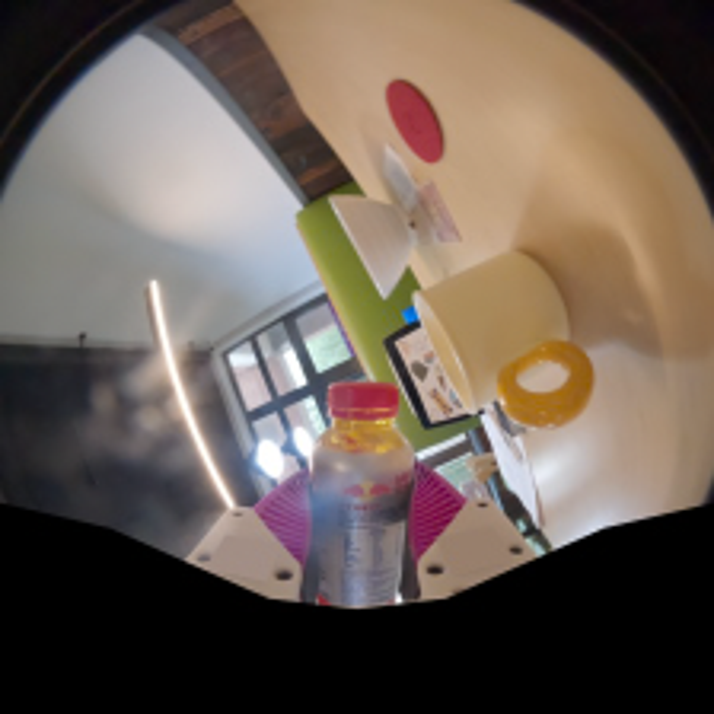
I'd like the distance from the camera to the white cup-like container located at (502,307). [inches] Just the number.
5.3
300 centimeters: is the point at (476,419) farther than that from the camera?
no
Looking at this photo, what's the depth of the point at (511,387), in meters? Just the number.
0.120
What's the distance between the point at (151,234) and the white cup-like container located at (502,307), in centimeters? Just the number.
179.6
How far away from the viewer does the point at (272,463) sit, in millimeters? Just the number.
1989
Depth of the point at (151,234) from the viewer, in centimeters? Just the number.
116.6
